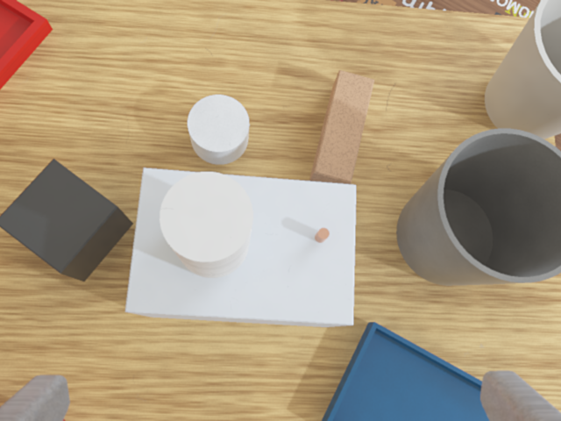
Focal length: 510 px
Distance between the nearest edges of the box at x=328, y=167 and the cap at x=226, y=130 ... 4 centimeters
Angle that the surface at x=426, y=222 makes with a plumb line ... 4 degrees
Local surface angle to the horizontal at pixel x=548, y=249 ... 86 degrees
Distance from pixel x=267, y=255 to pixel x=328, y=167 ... 8 centimeters
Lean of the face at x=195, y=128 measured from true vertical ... 89 degrees
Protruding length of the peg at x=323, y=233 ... 1 centimeter
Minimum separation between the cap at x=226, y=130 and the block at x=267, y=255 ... 3 centimeters
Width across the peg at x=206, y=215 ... 3 centimeters
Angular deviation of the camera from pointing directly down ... 14 degrees
